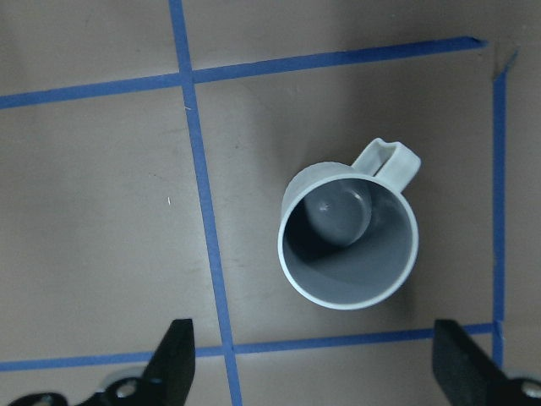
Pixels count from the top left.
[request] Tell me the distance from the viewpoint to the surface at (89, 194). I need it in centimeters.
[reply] Approx. 32.8 centimetres.
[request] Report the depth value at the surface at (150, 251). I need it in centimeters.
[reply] Approx. 33.8 centimetres.
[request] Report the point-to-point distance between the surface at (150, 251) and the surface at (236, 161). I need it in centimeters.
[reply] Approx. 10.9 centimetres.
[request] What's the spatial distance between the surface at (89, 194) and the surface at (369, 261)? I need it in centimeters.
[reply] Approx. 23.3 centimetres.
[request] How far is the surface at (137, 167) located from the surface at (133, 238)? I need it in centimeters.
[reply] Approx. 6.2 centimetres.
